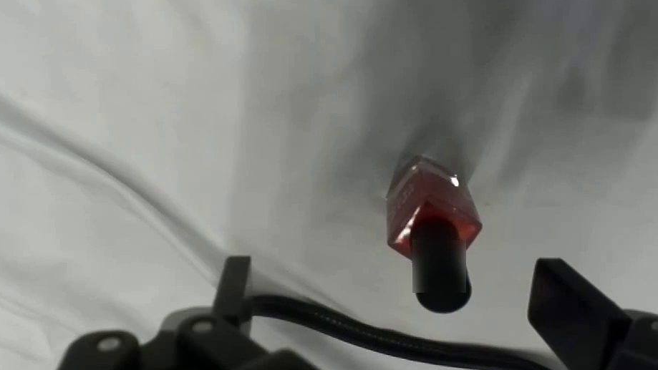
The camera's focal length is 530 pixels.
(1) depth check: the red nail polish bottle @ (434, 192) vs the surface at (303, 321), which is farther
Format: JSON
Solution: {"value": "surface at (303, 321)"}
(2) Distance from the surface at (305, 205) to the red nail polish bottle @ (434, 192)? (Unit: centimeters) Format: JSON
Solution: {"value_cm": 6.8}
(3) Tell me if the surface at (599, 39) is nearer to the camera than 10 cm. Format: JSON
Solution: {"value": false}
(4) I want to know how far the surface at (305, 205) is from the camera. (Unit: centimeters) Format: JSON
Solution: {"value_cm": 24.9}
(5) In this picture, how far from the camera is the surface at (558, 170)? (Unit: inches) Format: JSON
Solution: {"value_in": 9.1}
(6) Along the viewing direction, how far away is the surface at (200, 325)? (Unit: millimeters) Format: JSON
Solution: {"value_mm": 112}
